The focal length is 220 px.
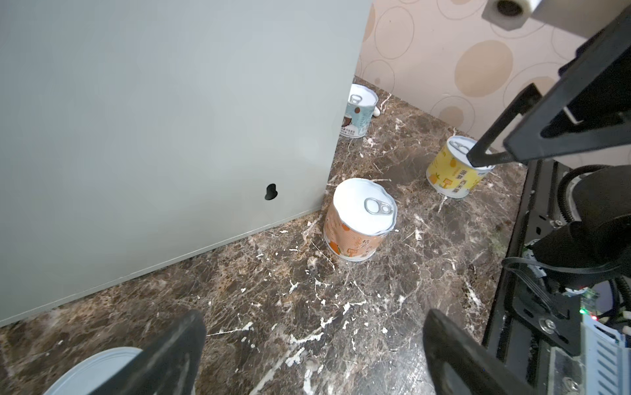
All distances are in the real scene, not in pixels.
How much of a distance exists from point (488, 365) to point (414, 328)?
20.2 centimetres

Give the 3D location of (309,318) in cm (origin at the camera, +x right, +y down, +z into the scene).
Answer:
(-0.4, 11.8, 23.0)

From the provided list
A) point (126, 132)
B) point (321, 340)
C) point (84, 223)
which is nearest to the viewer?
point (126, 132)

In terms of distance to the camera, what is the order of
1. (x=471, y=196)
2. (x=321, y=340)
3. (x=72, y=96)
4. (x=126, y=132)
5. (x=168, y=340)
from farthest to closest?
(x=471, y=196) > (x=321, y=340) > (x=126, y=132) > (x=72, y=96) > (x=168, y=340)

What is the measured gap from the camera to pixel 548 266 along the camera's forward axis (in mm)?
270

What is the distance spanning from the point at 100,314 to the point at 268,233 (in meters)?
0.172

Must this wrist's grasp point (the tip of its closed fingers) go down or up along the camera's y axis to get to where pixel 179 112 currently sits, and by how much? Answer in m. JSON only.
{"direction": "up", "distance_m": 0.101}

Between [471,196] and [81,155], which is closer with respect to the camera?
[81,155]

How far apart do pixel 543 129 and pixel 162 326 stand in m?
0.322

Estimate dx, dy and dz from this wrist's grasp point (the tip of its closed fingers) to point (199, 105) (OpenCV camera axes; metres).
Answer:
(-0.072, -0.106, 0.049)

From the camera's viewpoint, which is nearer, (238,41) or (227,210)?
(238,41)

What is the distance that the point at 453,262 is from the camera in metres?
0.292

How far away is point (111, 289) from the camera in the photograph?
0.725 feet

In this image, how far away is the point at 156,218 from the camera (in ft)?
0.621

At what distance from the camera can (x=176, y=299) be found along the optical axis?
0.224 metres

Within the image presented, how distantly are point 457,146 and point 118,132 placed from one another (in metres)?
0.411

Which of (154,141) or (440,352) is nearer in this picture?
(440,352)

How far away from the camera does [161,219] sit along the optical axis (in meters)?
0.192

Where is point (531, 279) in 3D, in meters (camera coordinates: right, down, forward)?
(0.273, 0.096, 0.274)

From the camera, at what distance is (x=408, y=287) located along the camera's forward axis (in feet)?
0.867

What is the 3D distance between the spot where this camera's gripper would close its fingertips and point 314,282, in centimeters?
16.4

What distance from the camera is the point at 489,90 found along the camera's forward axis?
49.3cm

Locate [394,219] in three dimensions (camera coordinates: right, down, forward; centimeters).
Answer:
(9.0, 2.3, 24.3)

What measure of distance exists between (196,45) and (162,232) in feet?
0.511

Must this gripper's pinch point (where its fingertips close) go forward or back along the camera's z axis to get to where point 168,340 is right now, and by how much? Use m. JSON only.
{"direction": "back", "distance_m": 0.019}

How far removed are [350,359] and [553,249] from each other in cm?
28.0

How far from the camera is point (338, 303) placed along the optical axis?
0.243 meters
